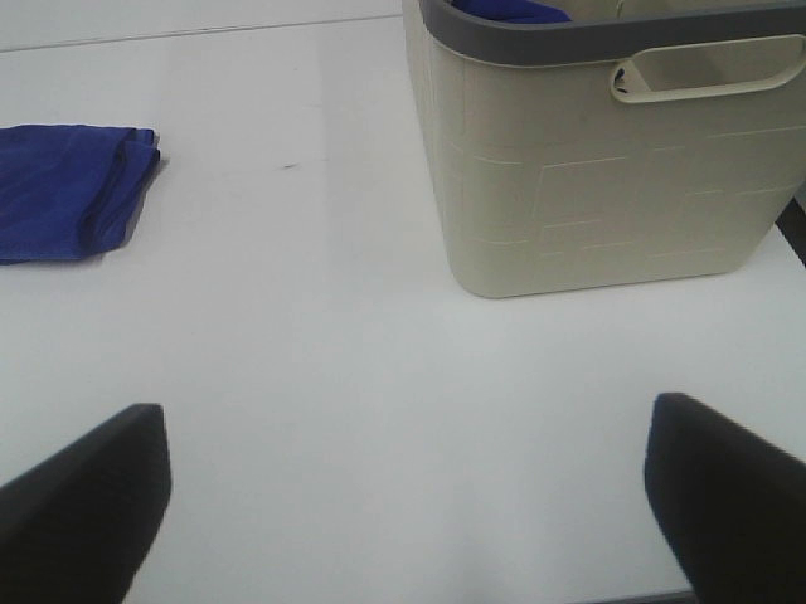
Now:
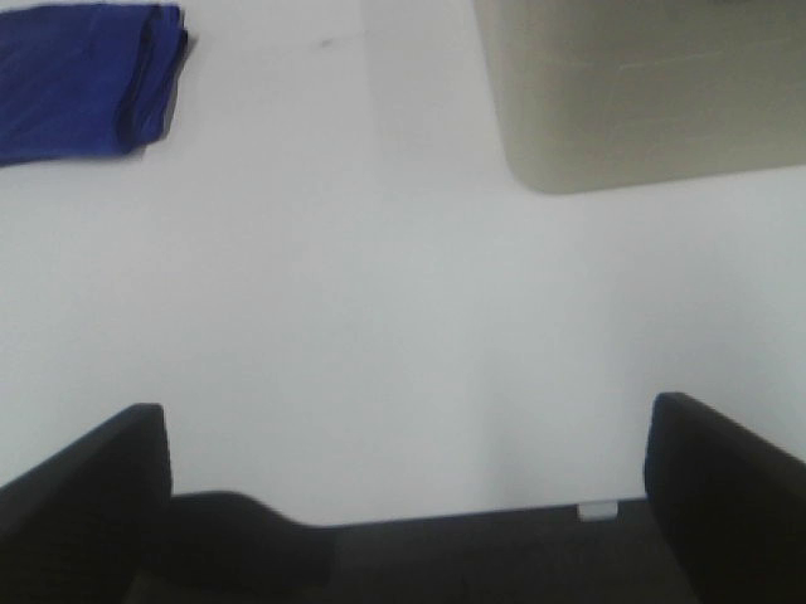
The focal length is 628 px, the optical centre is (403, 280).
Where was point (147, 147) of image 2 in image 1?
[108, 254]
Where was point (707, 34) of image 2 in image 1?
[614, 140]
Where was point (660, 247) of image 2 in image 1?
[596, 345]
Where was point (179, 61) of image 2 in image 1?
[149, 177]
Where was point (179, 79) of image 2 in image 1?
[146, 194]
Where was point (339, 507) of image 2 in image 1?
out of view
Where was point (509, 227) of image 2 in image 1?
[454, 326]
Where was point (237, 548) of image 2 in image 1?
out of view
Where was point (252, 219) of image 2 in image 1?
[204, 316]
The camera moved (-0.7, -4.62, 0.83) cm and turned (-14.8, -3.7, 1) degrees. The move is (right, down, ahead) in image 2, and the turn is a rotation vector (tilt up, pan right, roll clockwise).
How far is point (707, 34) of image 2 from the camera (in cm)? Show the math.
Match in image 1: (614, 140)
Lens distortion: small
With the camera's turn undone = (614, 140) rotated by (14.8, 3.7, -1) degrees = (680, -56)
Parallax in y = -56 - 34 = -90 px
Pixels from centre = -56 - 280 = -336 px
Depth = (focal length * move down - pixels from centre * move ahead) / parallax = (628 * (-4.62) - (-336) * 0.83) / (-90) = (-2901.36 - (-278.88)) / (-90) = -2622.48 / (-90) = 29.1 cm
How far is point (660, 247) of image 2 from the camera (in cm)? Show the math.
Match in image 1: (596, 345)
Lens distortion: small
With the camera's turn undone = (596, 345) rotated by (14.8, 3.7, -1) degrees = (643, 177)
Parallax in y = 177 - 247 = -70 px
Pixels from centre = 177 - 280 = -103 px
Depth = (focal length * move down - pixels from centre * move ahead) / parallax = (628 * (-4.62) - (-103) * 0.83) / (-70) = (-2901.36 - (-85.49)) / (-70) = -2815.87 / (-70) = 40.2 cm
